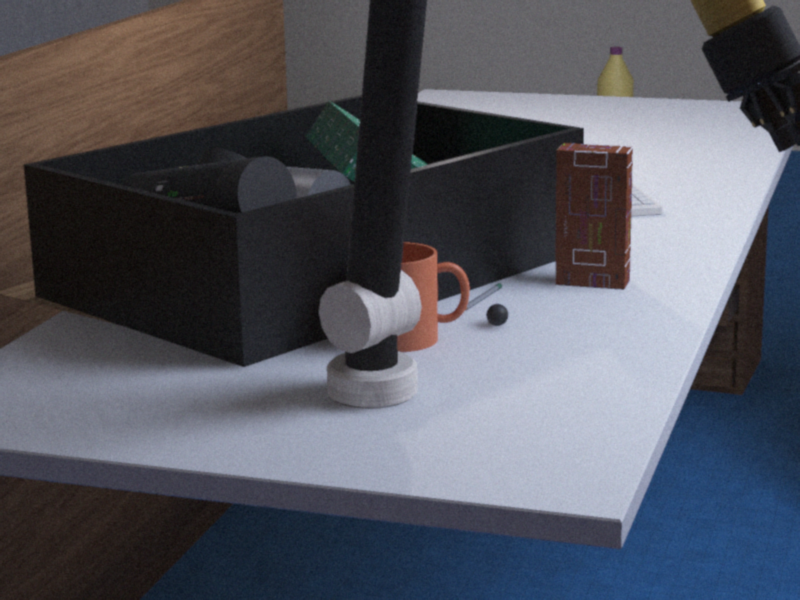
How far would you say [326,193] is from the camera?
1.861 metres

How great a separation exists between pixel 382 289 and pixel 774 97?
0.499m

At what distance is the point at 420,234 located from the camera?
1985 mm

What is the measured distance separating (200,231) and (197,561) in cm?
146.8

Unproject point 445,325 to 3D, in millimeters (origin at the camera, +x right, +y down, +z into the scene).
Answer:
(53, 30, 1947)

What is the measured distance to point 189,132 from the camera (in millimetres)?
2198

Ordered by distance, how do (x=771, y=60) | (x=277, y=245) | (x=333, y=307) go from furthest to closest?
1. (x=277, y=245)
2. (x=333, y=307)
3. (x=771, y=60)

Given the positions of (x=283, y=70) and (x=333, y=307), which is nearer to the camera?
(x=333, y=307)

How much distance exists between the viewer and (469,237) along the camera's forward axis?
205.2 cm

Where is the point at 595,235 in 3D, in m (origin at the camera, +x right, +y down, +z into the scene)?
(0.243, -0.080, 2.056)

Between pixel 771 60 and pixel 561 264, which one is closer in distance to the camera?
pixel 771 60

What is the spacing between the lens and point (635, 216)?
2405 mm

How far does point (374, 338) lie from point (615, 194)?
1.613 ft

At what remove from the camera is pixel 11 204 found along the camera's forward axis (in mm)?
2487

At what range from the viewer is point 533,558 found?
3142mm

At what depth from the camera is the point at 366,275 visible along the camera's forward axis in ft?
5.463

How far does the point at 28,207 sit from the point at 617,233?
72.9cm
